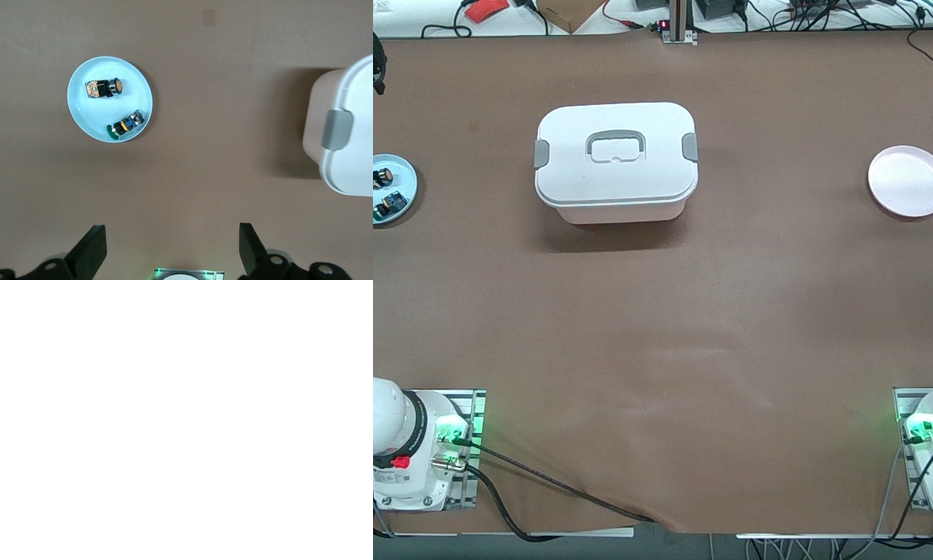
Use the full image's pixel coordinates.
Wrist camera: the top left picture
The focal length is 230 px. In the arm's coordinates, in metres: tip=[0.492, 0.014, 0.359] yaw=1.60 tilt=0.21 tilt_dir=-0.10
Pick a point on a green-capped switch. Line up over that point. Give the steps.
Green-capped switch: at (125, 125)
Spot straight below the gripper: (187, 122)
Error right in the image ≈ -0.130 m
Error up in the image ≈ 0.005 m
Image right, in the arm's axes = (cos(yaw), sin(yaw)) = (cos(1.60), sin(1.60)) = (-0.029, 1.000)
Image up, in the arm's axes = (-sin(yaw), cos(yaw)) = (-1.000, -0.029)
Move = error right · image right + error up · image up = -0.130 · (-0.029, 1.000) + 0.005 · (-1.000, -0.029) = (-0.001, -0.130) m
Target = tip + move = (0.492, 0.014) + (-0.001, -0.130) = (0.491, -0.116) m
Length of the move = √((-0.001)² + (-0.130)²) = 0.130 m
Lined up already (within 0.02 m)? 0.130 ≥ 0.02, so no
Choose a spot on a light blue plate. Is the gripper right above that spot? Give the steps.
Light blue plate: at (137, 87)
Spot straight below the gripper: (187, 122)
Error right in the image ≈ -0.107 m
Error up in the image ≈ 0.080 m
Image right, in the arm's axes = (cos(yaw), sin(yaw)) = (cos(1.60), sin(1.60)) = (-0.029, 1.000)
Image up, in the arm's axes = (-sin(yaw), cos(yaw)) = (-1.000, -0.029)
Move = error right · image right + error up · image up = -0.107 · (-0.029, 1.000) + 0.080 · (-1.000, -0.029) = (-0.077, -0.109) m
Target = tip + move = (0.492, 0.014) + (-0.077, -0.109) = (0.415, -0.095) m
Length of the move = √((-0.077)² + (-0.109)²) = 0.133 m
Lined up (within 0.02 m)? 0.133 ≥ 0.02, so no
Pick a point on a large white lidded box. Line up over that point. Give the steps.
Large white lidded box: at (344, 134)
Spot straight below the gripper: (187, 122)
Error right in the image ≈ 0.252 m
Error up in the image ≈ 0.011 m (measured parallel to the ground, though from here the point appears below the landing spot)
Image right, in the arm's axes = (cos(yaw), sin(yaw)) = (cos(1.60), sin(1.60)) = (-0.029, 1.000)
Image up, in the arm's axes = (-sin(yaw), cos(yaw)) = (-1.000, -0.029)
Move = error right · image right + error up · image up = 0.252 · (-0.029, 1.000) + 0.011 · (-1.000, -0.029) = (-0.018, 0.252) m
Target = tip + move = (0.492, 0.014) + (-0.018, 0.252) = (0.474, 0.266) m
Length of the move = √((-0.018)² + 0.252²) = 0.253 m
Lined up already (within 0.02 m)? 0.253 ≥ 0.02, so no
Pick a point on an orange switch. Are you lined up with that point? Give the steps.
Orange switch: at (104, 89)
Spot straight below the gripper: (187, 122)
Error right in the image ≈ -0.169 m
Error up in the image ≈ 0.080 m
Image right, in the arm's axes = (cos(yaw), sin(yaw)) = (cos(1.60), sin(1.60)) = (-0.029, 1.000)
Image up, in the arm's axes = (-sin(yaw), cos(yaw)) = (-1.000, -0.029)
Move = error right · image right + error up · image up = -0.169 · (-0.029, 1.000) + 0.080 · (-1.000, -0.029) = (-0.075, -0.171) m
Target = tip + move = (0.492, 0.014) + (-0.075, -0.171) = (0.417, -0.157) m
Length of the move = √((-0.075)² + (-0.171)²) = 0.187 m
Lined up (within 0.02 m)? 0.187 ≥ 0.02, so no
